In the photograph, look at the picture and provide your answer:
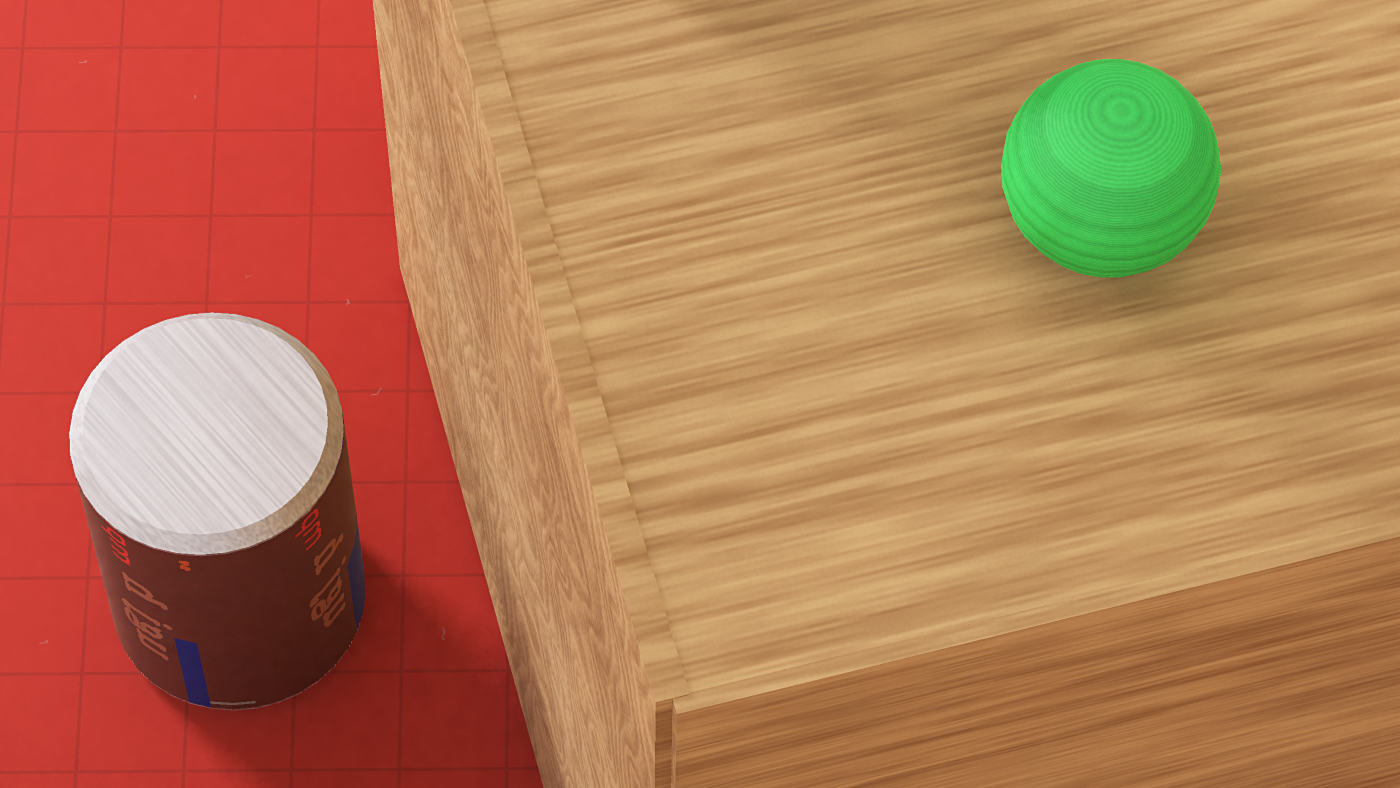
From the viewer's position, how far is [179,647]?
1159 mm

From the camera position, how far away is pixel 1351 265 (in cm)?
90.2

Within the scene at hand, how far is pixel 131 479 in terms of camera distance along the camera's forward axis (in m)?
1.109

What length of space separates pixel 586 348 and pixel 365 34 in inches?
17.31

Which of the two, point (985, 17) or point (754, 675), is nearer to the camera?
point (754, 675)

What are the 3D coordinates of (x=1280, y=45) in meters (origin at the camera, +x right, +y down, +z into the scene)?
(0.130, -0.078, 0.928)

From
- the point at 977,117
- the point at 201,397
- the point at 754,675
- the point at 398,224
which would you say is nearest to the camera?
the point at 754,675

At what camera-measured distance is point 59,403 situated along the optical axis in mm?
1244

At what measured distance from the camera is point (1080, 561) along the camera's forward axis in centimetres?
86.7

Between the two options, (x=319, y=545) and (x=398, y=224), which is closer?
(x=319, y=545)

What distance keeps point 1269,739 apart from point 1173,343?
0.373ft

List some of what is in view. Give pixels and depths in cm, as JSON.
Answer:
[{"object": "ball", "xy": [1111, 168], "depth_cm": 86.2}]

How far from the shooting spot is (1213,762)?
95.7 cm

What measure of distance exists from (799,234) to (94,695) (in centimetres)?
37.6

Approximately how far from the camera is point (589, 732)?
100.8 cm

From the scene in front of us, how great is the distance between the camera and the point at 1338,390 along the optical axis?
887 millimetres

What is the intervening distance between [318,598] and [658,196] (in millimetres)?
285

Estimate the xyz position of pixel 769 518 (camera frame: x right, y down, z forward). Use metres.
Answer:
(0.015, 0.026, 0.871)
